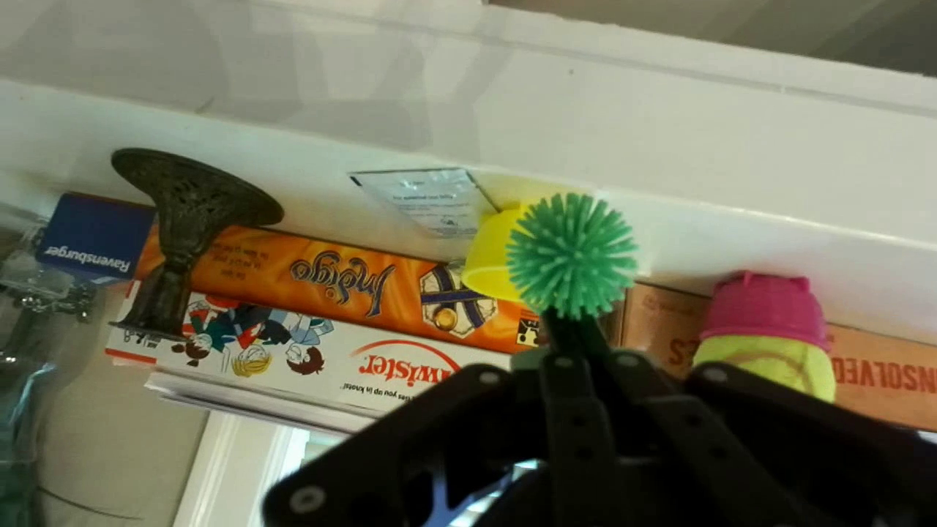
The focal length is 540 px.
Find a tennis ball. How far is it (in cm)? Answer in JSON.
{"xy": [768, 359], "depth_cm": 25.1}
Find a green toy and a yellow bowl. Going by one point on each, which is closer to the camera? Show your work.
Green toy: at (573, 255), depth ≈ 15.0 cm
Yellow bowl: at (490, 256), depth ≈ 24.4 cm
Compare the depths: 15.0 < 24.4
Answer: green toy
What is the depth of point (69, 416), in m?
0.60
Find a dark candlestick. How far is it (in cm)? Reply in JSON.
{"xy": [183, 228], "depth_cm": 29.9}
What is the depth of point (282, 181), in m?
0.28
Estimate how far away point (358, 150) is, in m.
0.23
